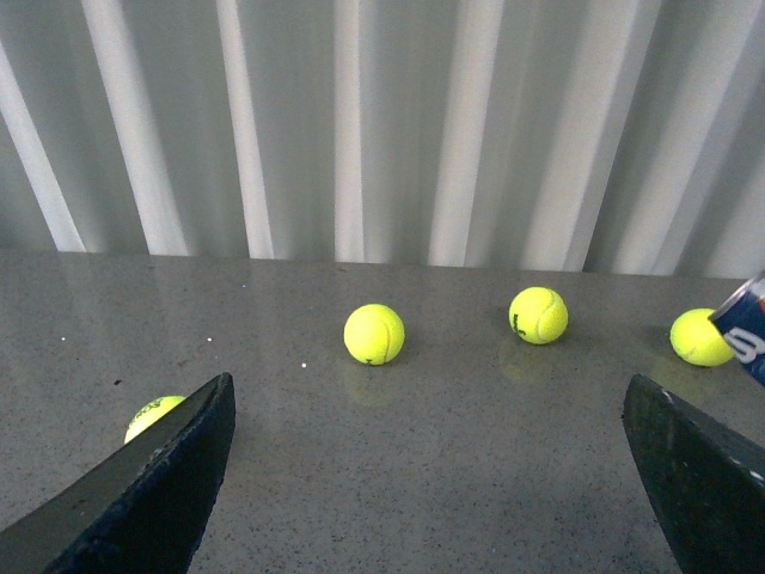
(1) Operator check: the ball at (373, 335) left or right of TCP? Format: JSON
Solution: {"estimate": "left"}
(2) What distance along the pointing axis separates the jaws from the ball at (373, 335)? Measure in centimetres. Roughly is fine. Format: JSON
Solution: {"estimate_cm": 34}
